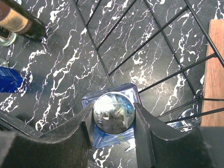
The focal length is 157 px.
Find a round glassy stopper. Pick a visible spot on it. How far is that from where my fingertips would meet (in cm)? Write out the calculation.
Where the fingertips would meet: at (114, 105), depth ≈ 14.9 cm
Round glassy stopper: at (113, 112), depth ≈ 12.1 cm
Ahead = object depth − fingertip depth = 12.1 − 14.9 = -2.8 cm
Right of the fingertips ≈ -0.1 cm
Down from the fingertips ≈ 0.2 cm
Distance = √(ahead² + right² + down²) = √((-2.8)² + (-0.1)² + 0.2²) = 2.8 cm
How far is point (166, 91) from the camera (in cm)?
43.0
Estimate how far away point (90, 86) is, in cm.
46.8
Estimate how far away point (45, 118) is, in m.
0.485
